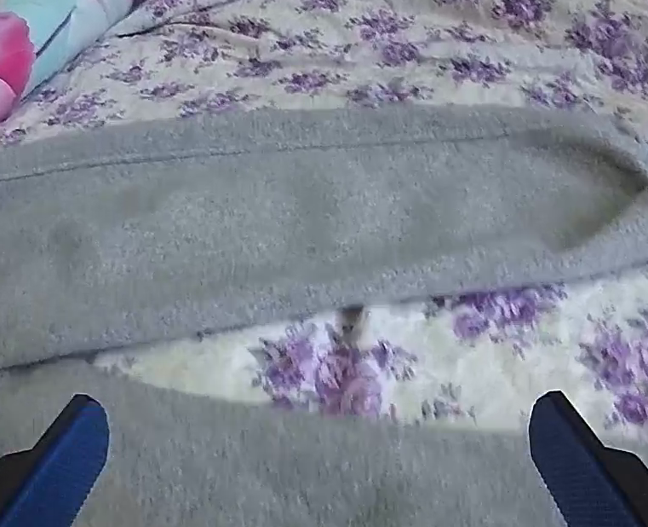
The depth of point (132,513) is 17.6 centimetres.
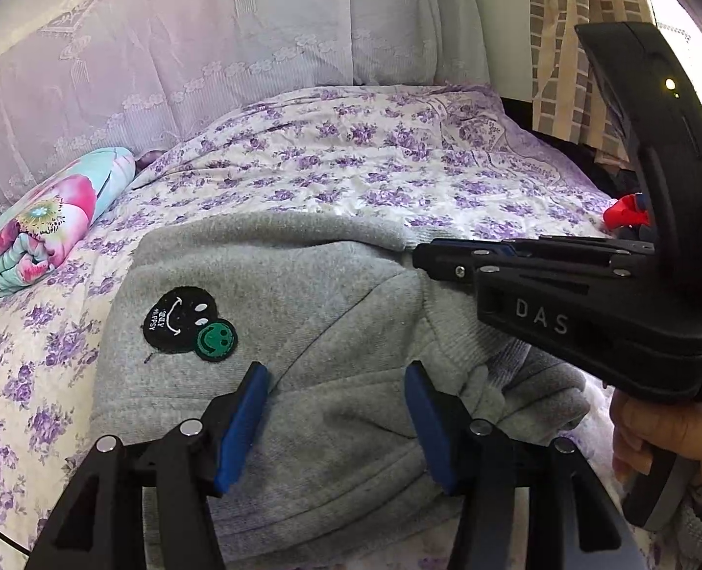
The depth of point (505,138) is 58.0 centimetres.
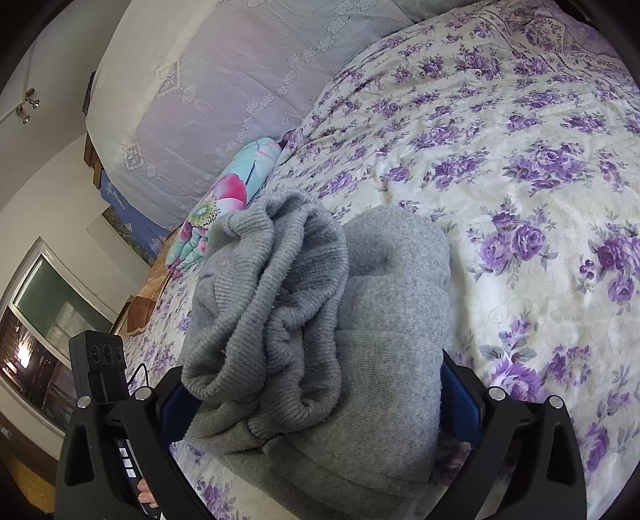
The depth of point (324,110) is 52.9 centimetres.
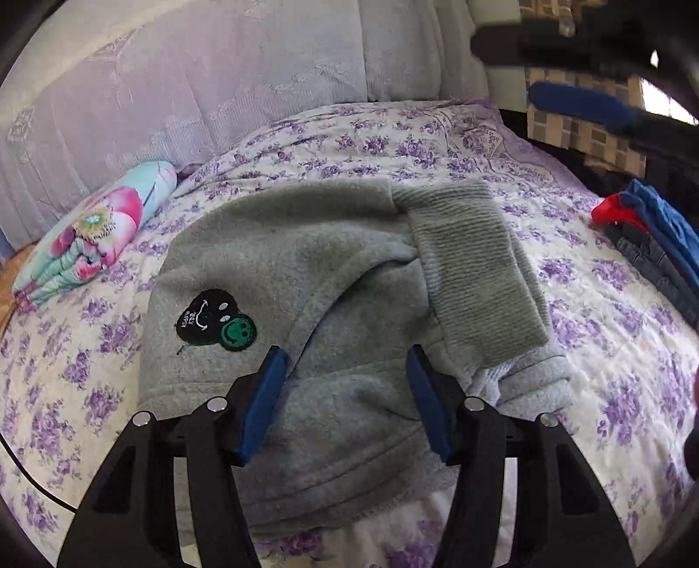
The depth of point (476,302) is 10.1 centimetres.
